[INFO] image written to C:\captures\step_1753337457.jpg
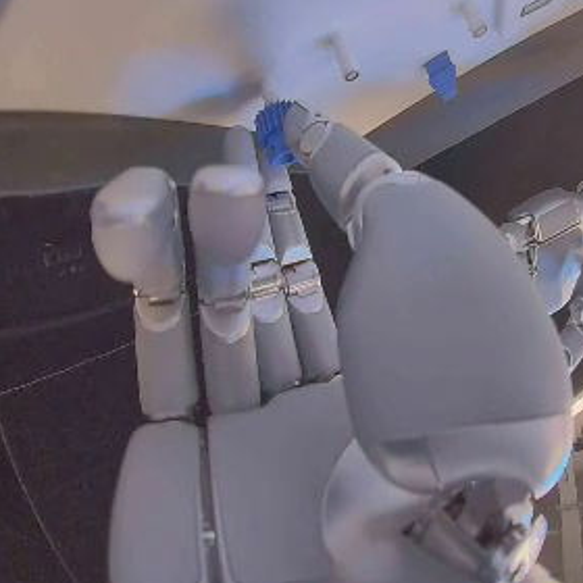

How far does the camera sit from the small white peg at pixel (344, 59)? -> around 107 mm
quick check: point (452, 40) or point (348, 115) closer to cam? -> point (452, 40)
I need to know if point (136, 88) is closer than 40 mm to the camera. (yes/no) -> no
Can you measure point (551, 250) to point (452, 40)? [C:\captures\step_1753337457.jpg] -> around 157 mm
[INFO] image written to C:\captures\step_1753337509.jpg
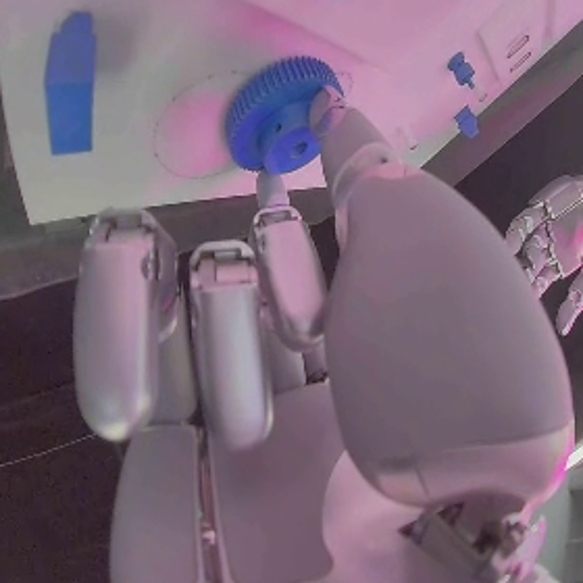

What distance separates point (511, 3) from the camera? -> around 97 mm
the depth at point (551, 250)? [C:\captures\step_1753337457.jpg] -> around 161 mm
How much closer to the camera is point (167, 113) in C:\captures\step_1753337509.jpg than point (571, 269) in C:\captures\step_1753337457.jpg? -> 49 mm
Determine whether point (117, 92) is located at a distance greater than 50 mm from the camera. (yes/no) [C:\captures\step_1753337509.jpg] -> yes
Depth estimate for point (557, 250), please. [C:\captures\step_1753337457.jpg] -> around 157 mm
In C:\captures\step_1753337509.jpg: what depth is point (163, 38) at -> around 74 mm
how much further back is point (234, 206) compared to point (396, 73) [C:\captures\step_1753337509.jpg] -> around 71 mm
